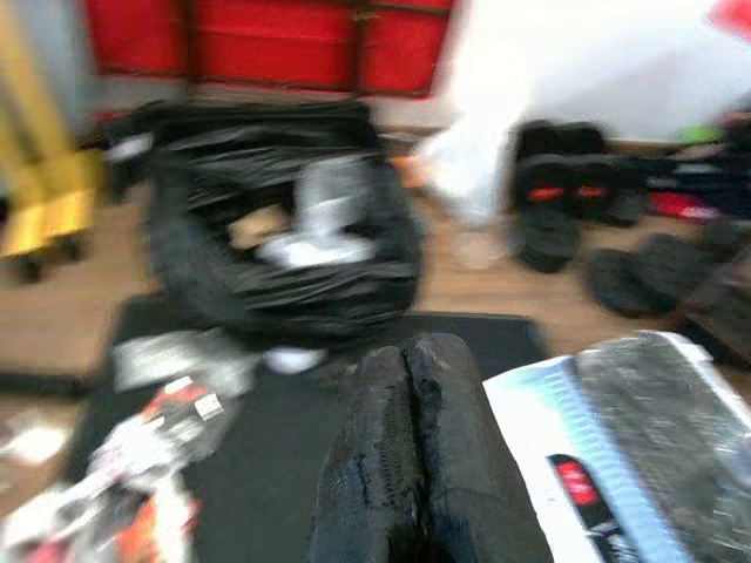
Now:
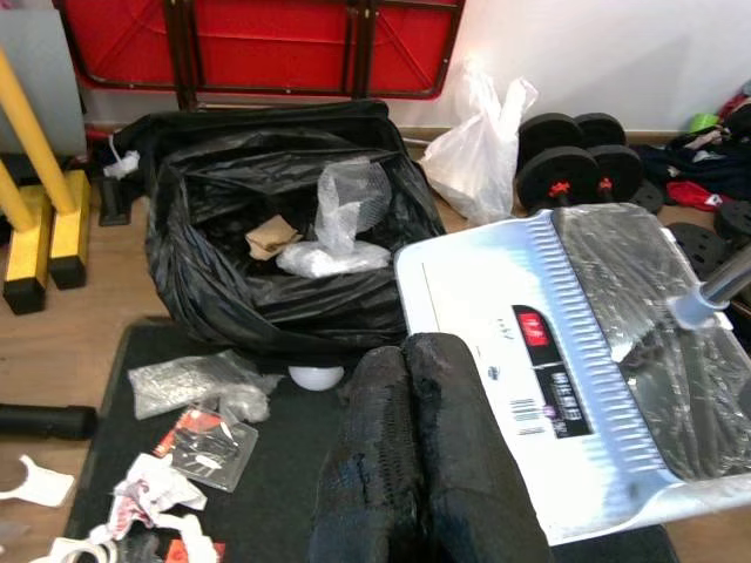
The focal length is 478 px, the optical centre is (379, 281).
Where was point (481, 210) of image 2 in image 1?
[466, 210]
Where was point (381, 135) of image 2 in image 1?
[365, 136]
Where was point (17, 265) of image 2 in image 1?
[21, 239]
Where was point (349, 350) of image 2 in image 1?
[327, 336]
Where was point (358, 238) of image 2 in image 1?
[338, 233]
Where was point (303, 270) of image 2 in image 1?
[282, 260]
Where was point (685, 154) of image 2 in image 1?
[673, 165]
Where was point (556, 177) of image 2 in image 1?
[535, 183]
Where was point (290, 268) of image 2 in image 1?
[270, 257]
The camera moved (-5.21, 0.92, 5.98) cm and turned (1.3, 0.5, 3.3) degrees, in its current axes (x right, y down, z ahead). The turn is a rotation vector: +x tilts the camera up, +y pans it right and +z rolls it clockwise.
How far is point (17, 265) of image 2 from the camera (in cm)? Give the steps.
In image 1: (21, 239)
Lens distortion: small
With the camera's turn undone = (21, 239) rotated by (-1.3, -0.5, -3.3) degrees = (13, 271)
Disparity in y = 271 − 265 = 6 px, too small to triangulate
Depth ≈ 89.8 cm
